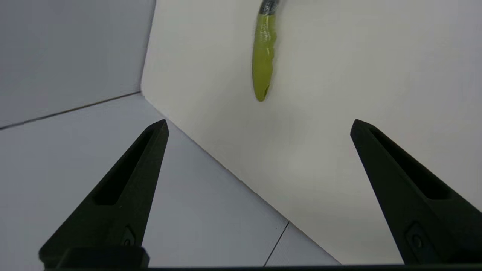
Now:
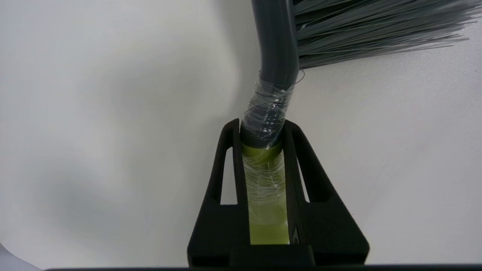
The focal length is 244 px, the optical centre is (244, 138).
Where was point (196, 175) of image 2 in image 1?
[241, 48]
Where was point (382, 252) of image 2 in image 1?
[324, 92]
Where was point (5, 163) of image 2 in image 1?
[154, 46]
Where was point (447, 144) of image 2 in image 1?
[350, 25]
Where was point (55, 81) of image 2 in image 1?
out of view
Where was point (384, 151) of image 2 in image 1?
[324, 30]
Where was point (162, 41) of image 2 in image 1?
out of view
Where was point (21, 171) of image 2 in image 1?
[160, 50]
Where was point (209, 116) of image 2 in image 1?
[251, 14]
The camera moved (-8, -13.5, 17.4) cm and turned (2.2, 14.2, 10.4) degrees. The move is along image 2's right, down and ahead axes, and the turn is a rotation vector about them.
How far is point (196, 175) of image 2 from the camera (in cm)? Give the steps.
Match in image 1: (241, 48)
Lens distortion: small
Without the rotation = (241, 48) rotated by (-2.2, -14.2, -10.4) degrees = (164, 63)
Disparity in y = 63 − 175 = -112 px
Pixels from centre = 63 − 138 = -75 px
Depth = (focal length × move down − pixels from centre × move ahead) ÷ disparity = (244 × (-13.5) − (-75) × 17.4) ÷ (-112) = (-3294 − (-1305)) ÷ (-112) = -1989 ÷ (-112) = 17.8 cm
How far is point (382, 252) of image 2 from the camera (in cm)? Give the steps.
Match in image 1: (324, 92)
Lens distortion: small
Without the rotation = (324, 92) rotated by (-2.2, -14.2, -10.4) degrees = (253, 96)
Disparity in y = 96 − 252 = -156 px
Pixels from centre = 96 − 138 = -42 px
Depth = (focal length × move down − pixels from centre × move ahead) ÷ disparity = (244 × (-13.5) − (-42) × 17.4) ÷ (-156) = (-3294 − (-730.8)) ÷ (-156) = -2563.2 ÷ (-156) = 16.4 cm
